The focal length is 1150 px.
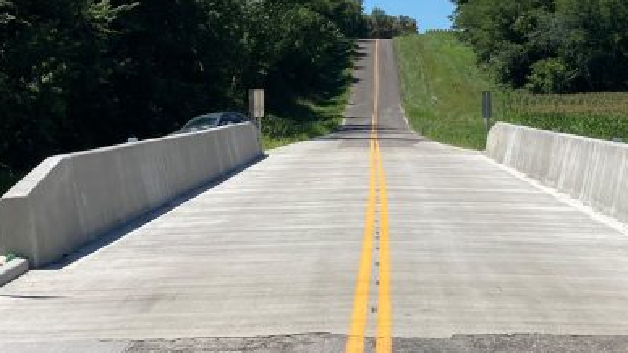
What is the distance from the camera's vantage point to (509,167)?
31.9 metres

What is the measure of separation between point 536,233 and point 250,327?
7518mm

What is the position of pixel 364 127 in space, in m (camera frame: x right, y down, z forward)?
(3.51, -3.39, 79.11)

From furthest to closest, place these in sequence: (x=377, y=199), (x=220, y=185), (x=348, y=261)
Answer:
1. (x=220, y=185)
2. (x=377, y=199)
3. (x=348, y=261)

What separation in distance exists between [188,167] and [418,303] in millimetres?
14510

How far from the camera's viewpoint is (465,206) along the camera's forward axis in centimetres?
2014

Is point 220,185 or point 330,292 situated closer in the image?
point 330,292

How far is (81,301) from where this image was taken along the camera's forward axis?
1089 cm

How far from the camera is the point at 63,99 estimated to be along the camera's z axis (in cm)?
4144

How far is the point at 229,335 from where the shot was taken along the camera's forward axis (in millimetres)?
9131

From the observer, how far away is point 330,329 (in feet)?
30.2

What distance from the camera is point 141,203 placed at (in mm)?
19070

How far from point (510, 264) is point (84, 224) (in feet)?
19.0

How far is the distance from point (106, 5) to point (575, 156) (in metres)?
25.9

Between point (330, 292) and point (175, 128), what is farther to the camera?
point (175, 128)

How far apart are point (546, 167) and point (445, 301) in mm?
16094

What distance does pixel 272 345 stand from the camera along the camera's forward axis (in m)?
8.69

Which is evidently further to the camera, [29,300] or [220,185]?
[220,185]

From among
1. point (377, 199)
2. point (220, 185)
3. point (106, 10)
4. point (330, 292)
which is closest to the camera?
point (330, 292)

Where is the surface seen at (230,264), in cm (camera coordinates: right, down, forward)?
(-93, 99, 1308)

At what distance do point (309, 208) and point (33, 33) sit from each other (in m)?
23.5

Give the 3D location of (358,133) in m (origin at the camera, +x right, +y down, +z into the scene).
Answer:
(2.60, -2.50, 66.97)

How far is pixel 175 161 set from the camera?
22971 millimetres
